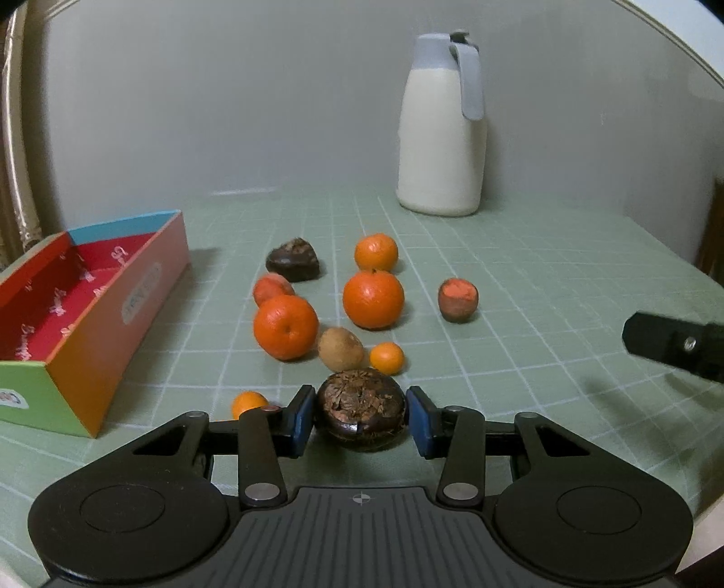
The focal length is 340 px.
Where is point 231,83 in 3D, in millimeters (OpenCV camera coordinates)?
(-210, -370, 428)

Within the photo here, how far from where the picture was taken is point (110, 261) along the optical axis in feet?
0.994

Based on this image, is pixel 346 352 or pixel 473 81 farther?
pixel 473 81

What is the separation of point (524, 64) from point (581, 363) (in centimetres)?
53.8

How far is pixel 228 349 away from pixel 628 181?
0.820 metres

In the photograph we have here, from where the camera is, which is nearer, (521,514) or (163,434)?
(521,514)

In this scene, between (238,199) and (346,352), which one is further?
(238,199)

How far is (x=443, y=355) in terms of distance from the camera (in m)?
0.209

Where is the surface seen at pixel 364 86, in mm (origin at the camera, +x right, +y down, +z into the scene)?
(6, -358, 451)

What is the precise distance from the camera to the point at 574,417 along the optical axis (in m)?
0.159

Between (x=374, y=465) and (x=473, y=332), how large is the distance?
12.7 cm

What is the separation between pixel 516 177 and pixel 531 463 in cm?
60.3

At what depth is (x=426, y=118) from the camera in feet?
1.236

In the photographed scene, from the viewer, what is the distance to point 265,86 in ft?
1.438

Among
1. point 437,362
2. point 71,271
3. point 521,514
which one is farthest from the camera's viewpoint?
point 71,271

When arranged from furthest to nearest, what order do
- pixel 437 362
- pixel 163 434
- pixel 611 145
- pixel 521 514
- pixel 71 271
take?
pixel 611 145 → pixel 71 271 → pixel 437 362 → pixel 163 434 → pixel 521 514

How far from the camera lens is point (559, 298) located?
27.2 cm

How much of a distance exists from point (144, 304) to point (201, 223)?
0.251 meters

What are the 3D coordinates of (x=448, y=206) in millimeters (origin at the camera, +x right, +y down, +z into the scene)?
(118, -143, 433)

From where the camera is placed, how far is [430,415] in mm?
106

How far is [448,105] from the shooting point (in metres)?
0.356

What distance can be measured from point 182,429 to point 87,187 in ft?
2.286

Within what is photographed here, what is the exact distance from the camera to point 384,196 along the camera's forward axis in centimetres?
52.5
